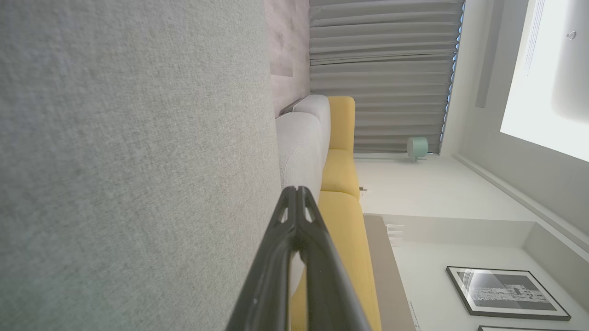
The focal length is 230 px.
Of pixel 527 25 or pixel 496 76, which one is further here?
pixel 496 76

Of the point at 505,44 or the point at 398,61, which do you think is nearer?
the point at 505,44

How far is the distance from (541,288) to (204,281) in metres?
2.311

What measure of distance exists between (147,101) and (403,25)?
12.532 ft

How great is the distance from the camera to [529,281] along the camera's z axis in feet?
4.990

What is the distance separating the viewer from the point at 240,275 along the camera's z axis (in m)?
0.240

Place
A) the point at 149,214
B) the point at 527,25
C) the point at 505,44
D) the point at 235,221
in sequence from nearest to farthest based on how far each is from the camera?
1. the point at 149,214
2. the point at 235,221
3. the point at 527,25
4. the point at 505,44

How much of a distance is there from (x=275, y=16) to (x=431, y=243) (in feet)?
7.482

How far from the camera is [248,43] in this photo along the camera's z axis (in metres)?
0.259

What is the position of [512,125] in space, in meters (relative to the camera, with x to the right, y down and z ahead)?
(2.469, -0.565, 2.446)

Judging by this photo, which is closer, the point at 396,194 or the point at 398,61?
the point at 396,194

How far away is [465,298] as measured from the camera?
1451 millimetres

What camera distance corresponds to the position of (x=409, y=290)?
156.4cm

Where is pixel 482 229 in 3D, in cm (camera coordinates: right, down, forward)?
(162.3, 46.9, 189.8)

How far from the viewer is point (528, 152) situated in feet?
7.039

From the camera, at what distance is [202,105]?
172 mm

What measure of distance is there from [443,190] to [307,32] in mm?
2591

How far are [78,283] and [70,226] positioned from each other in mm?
27

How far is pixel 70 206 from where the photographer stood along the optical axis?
0.300 feet

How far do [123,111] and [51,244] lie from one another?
0.221ft

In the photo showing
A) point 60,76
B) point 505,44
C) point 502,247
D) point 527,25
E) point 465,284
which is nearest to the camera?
point 60,76

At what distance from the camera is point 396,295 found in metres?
1.246

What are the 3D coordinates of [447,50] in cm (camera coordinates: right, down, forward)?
(210.2, -172.6, 301.0)
